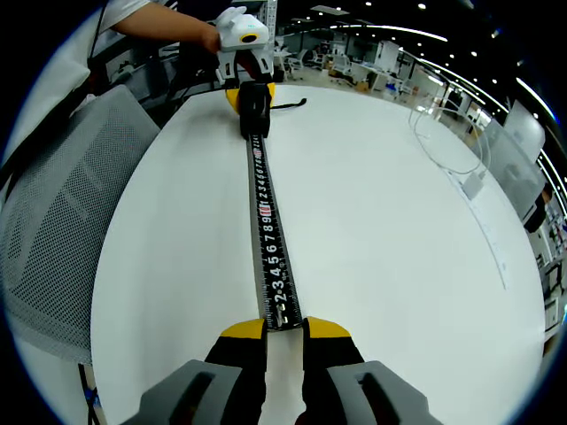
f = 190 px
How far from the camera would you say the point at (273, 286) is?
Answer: Maybe 5.2 inches.
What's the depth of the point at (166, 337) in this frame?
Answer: It's roughly 4.2 inches from the lens.
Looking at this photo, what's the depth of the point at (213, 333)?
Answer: 4.6 inches.
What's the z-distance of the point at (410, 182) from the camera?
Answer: I'd estimate 9.1 inches.
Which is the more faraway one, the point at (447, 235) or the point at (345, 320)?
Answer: The farther one is the point at (447, 235).
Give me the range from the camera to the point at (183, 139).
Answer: Looks like 10.6 inches.
